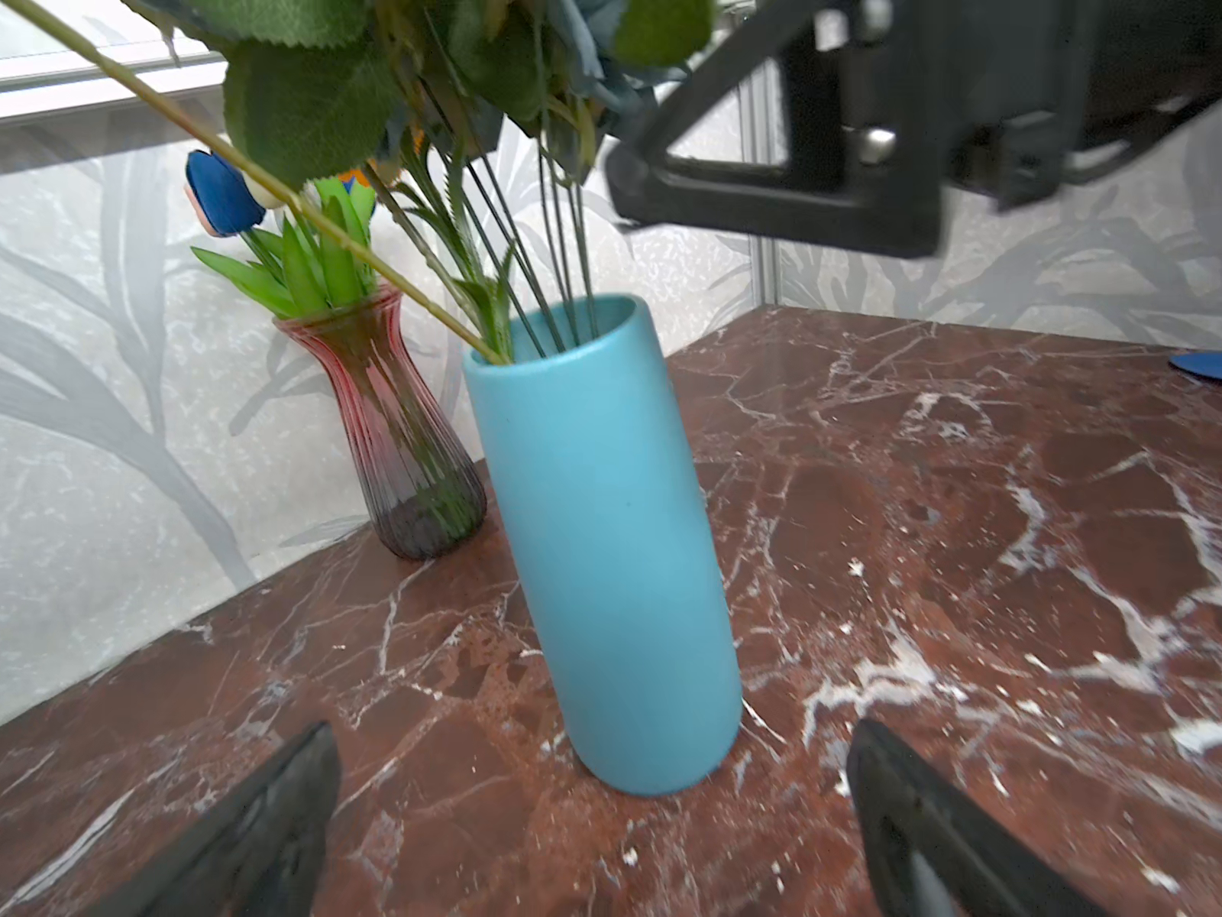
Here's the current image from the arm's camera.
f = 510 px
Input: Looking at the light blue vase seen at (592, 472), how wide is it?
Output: My estimate is 8.1 centimeters.
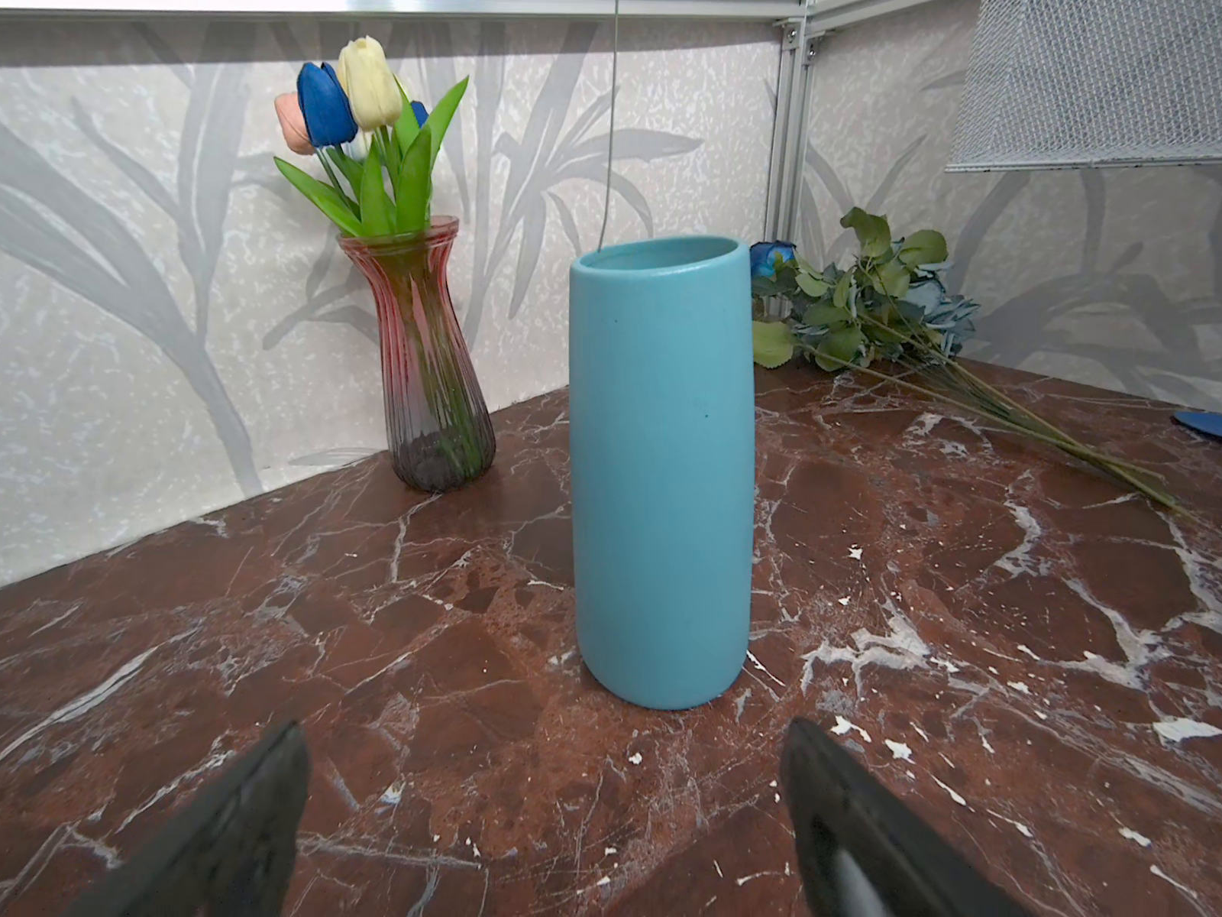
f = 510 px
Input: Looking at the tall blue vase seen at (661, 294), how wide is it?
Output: My estimate is 8.2 centimeters.
